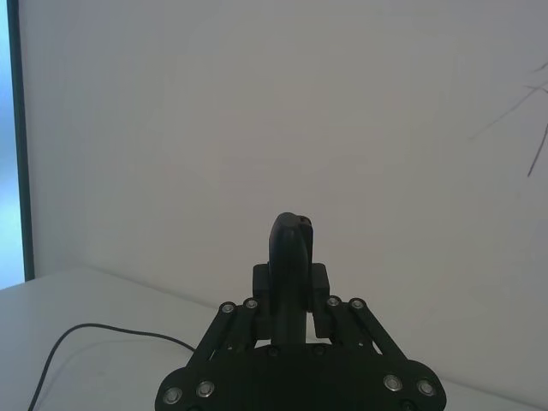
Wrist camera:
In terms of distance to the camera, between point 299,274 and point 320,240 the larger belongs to point 320,240.
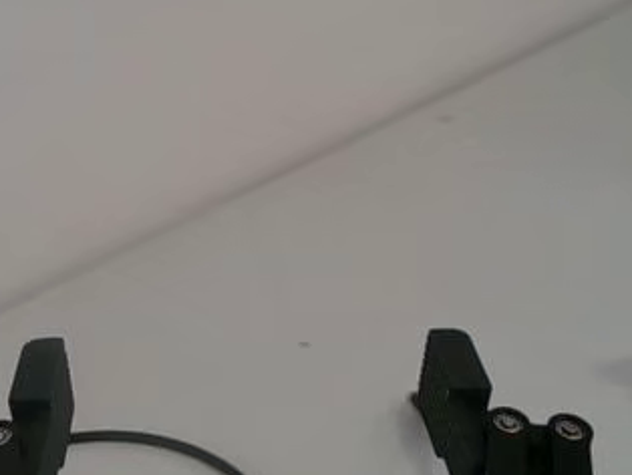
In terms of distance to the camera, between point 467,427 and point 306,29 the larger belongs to point 306,29.
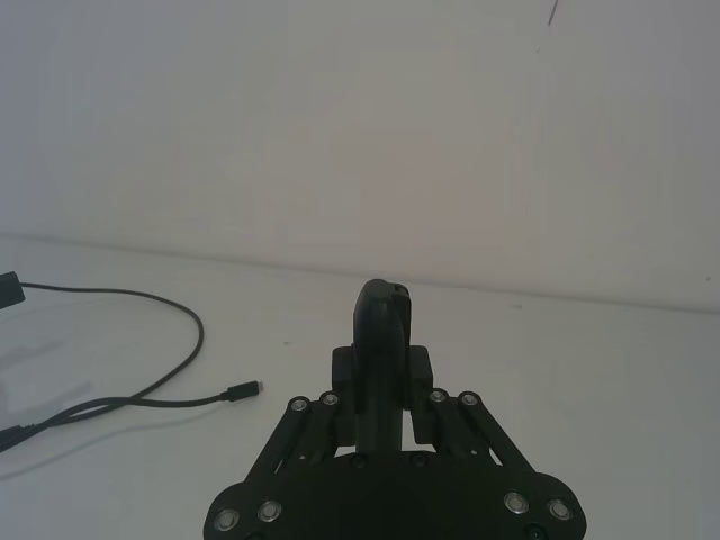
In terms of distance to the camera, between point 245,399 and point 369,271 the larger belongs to point 369,271.
